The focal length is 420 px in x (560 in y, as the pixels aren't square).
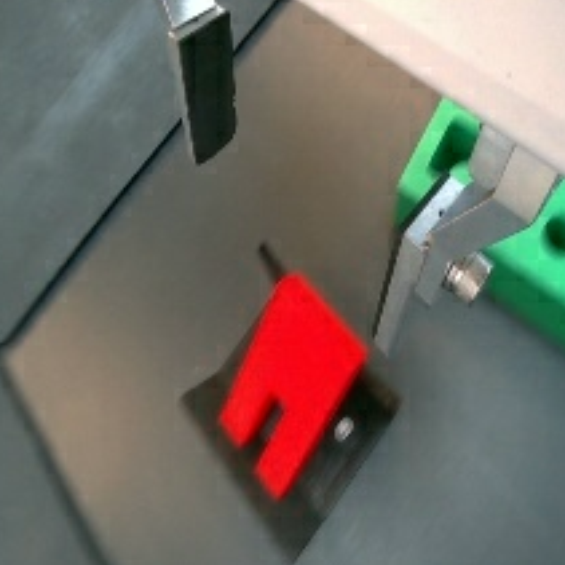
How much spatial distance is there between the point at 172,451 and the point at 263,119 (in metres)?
0.240

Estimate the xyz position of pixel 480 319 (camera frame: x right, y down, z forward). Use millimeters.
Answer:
(151, 22, 320)

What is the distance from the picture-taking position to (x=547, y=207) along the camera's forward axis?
0.283 meters

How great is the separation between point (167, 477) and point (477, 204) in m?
0.306

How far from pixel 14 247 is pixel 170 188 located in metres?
0.147

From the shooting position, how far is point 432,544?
0.289 m

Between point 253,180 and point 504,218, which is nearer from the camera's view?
point 504,218

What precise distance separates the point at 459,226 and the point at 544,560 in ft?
0.869

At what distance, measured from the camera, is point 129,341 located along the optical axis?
0.370m

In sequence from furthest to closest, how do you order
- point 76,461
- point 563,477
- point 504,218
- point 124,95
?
point 124,95, point 76,461, point 563,477, point 504,218

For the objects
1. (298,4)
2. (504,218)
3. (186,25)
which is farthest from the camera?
(298,4)

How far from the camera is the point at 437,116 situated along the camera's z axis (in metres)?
0.313

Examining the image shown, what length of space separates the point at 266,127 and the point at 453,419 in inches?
9.85

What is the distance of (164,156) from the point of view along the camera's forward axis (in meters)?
0.411

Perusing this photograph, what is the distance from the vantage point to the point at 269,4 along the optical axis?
0.422 metres

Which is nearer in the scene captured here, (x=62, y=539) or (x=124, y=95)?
(x=62, y=539)

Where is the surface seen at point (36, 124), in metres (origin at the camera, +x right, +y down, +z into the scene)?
(-0.219, -0.106, 0.368)

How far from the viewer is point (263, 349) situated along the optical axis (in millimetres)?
280

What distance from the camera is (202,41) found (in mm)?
140

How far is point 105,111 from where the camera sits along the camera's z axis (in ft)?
1.266

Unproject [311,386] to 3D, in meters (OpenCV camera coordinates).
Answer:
(0.018, 0.049, 0.261)

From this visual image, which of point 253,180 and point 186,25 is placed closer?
point 186,25

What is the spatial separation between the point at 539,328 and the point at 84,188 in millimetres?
394
